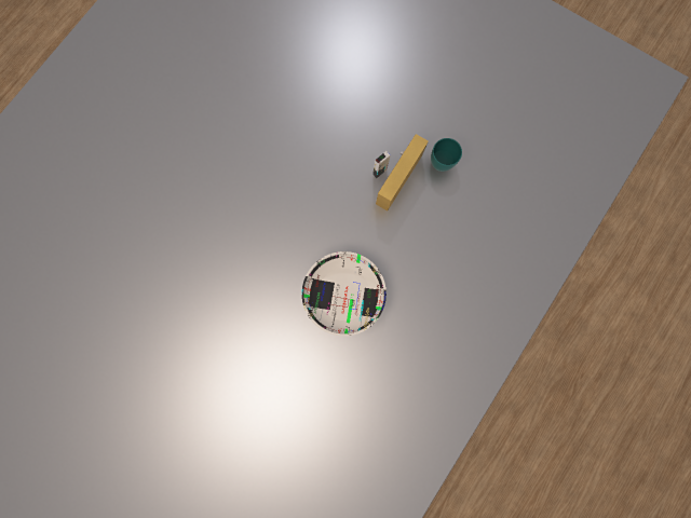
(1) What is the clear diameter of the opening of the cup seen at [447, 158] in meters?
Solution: 0.045
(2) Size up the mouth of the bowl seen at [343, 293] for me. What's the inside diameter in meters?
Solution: 0.126
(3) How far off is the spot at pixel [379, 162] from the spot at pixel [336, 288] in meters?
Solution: 0.213
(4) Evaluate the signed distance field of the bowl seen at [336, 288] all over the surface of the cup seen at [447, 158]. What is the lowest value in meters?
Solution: 0.195
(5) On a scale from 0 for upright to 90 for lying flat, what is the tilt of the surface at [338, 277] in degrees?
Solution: 90
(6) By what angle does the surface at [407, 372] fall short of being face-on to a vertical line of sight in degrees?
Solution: 0
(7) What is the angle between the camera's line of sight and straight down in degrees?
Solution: 9
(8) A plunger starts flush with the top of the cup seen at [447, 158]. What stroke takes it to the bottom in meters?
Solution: 0.036
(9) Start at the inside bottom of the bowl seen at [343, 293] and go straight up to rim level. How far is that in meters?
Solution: 0.027
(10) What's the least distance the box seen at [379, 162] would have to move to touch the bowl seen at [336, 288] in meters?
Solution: 0.141
